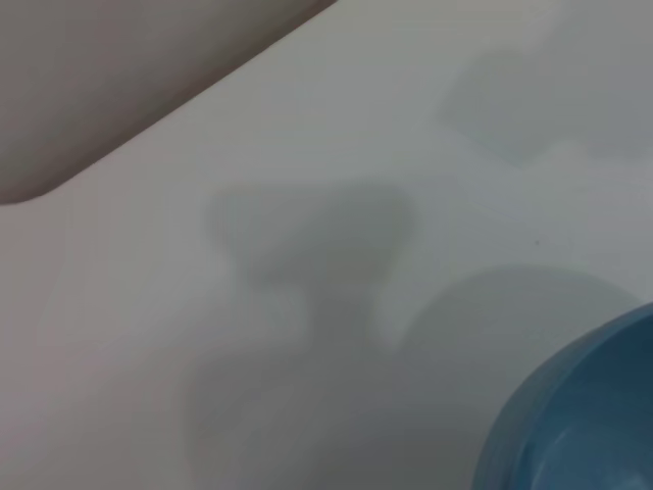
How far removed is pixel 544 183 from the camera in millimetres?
318

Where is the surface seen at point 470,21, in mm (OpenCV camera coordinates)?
(85, -128, 355)

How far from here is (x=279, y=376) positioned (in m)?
0.294

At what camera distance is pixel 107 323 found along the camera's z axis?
310 millimetres

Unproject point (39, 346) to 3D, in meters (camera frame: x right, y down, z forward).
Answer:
(-0.138, 0.049, 0.308)

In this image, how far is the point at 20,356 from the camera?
30.7 cm

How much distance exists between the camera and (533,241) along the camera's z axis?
30.8cm

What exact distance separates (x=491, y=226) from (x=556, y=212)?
33 millimetres

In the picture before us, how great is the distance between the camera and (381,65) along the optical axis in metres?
0.349

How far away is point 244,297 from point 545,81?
0.198 meters

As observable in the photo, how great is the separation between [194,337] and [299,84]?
0.151 meters

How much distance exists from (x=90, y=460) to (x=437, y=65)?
0.268 m

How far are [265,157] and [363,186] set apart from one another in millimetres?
56

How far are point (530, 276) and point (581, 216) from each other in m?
0.041

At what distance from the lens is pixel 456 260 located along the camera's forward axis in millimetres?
307

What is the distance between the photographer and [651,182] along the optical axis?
31.4cm

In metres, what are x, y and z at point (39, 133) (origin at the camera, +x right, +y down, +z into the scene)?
(-0.154, -0.063, 0.346)

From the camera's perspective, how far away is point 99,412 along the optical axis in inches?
11.60
